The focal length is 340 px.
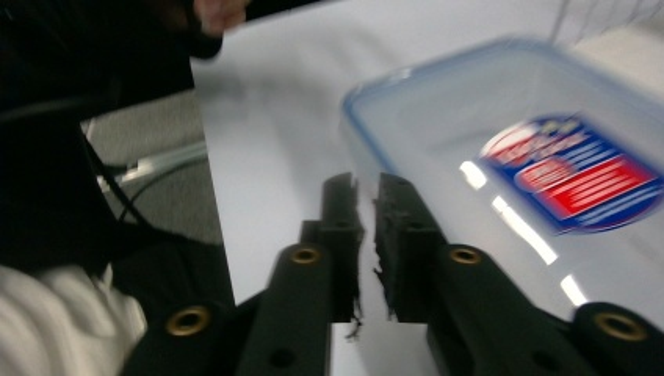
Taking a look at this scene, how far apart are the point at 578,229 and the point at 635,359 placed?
0.228 ft

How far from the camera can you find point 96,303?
210 mm

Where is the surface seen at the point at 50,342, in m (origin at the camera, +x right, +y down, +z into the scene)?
(-0.147, 0.081, 0.178)

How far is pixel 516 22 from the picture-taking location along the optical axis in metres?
0.326

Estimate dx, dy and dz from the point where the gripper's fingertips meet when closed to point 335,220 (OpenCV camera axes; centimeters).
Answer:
(-0.8, 0.1, -3.0)

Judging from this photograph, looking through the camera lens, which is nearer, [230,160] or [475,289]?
[475,289]

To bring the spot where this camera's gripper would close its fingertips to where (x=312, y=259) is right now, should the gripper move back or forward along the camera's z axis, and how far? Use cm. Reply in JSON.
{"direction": "back", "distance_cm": 4.1}

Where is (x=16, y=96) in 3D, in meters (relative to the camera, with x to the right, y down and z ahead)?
(-0.223, -0.065, 0.239)

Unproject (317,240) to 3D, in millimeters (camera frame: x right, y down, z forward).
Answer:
(-3, 12, 80)

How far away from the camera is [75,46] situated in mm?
239

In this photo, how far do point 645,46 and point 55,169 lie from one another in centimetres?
47.8

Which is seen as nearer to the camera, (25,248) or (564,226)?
(564,226)

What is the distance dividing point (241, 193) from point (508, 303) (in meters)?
0.195

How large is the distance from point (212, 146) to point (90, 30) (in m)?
0.111

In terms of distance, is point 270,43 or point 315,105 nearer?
point 315,105

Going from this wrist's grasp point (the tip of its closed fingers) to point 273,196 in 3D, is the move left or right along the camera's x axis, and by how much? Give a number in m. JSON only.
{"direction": "left", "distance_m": 0.047}

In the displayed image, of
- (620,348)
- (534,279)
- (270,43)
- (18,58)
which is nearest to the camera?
(620,348)

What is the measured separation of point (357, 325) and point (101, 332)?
0.473 ft

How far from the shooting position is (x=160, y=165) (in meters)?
1.210

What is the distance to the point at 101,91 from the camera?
0.272 meters

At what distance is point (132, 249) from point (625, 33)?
1.452 feet

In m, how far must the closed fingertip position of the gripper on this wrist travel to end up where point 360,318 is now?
0.077

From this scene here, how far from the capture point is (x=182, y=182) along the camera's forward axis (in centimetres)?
114.8

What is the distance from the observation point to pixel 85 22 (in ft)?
0.753

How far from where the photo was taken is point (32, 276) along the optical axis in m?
0.226

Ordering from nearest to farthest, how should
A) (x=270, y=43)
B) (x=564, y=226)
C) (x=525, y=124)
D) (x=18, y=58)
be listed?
(x=564, y=226) < (x=525, y=124) < (x=18, y=58) < (x=270, y=43)

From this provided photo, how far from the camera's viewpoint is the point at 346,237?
78 mm
